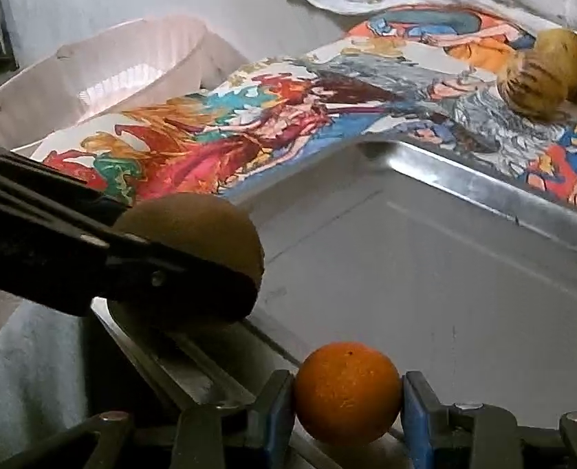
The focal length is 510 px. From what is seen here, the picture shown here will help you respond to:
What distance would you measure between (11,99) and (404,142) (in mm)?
1040

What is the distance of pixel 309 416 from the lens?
13.1 centimetres

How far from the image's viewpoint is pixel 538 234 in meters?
0.246

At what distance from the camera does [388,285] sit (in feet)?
0.763

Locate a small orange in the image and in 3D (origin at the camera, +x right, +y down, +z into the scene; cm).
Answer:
(347, 393), at (1.5, 4.1, 12.9)

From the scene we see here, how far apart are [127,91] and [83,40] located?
17.5 cm

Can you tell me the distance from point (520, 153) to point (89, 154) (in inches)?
11.22

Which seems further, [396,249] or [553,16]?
[553,16]

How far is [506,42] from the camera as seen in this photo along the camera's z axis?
1.484 feet

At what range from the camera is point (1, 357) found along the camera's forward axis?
28.1 cm

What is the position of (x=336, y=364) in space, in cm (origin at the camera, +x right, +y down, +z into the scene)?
(1.3, 3.5, 13.5)

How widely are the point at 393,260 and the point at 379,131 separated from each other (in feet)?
0.401

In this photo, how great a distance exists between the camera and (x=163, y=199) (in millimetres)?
197

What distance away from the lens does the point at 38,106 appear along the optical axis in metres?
1.097

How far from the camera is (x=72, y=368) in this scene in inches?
11.24

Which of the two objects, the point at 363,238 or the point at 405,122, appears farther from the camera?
the point at 405,122

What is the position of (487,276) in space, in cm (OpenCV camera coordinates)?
(9.3, 1.9, 22.8)
